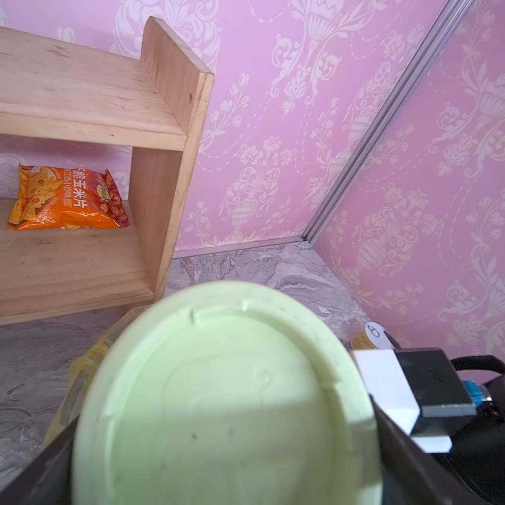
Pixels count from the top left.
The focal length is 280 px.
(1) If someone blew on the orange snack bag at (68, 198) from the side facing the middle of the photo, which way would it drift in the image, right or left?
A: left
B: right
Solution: A
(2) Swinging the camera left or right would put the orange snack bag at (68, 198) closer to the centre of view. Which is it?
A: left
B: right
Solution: A
